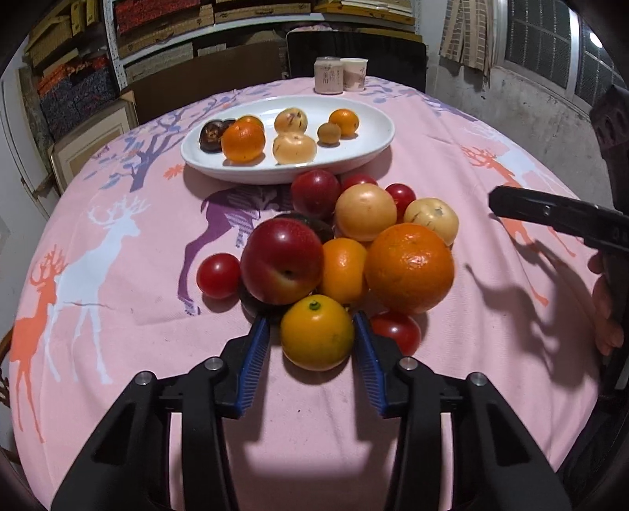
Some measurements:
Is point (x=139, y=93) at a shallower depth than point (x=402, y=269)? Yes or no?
no
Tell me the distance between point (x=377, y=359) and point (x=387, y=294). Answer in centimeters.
Roughly 3.1 cm in a straight line.
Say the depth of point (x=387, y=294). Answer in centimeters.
Roughly 10.2 cm from the viewpoint.
